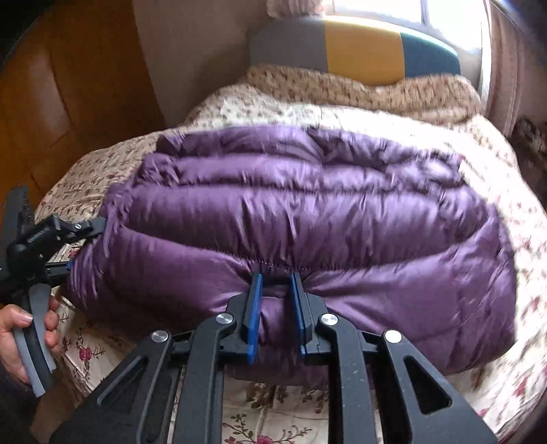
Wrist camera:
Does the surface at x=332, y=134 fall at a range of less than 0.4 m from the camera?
Yes.
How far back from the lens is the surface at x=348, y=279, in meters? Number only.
0.121
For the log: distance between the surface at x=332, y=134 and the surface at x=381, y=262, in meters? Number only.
0.154
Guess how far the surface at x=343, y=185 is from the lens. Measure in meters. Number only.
0.159
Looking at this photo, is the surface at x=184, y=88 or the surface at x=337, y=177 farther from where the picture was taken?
surface at x=184, y=88
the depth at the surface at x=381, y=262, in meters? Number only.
0.126
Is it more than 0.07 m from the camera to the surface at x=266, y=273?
Yes.
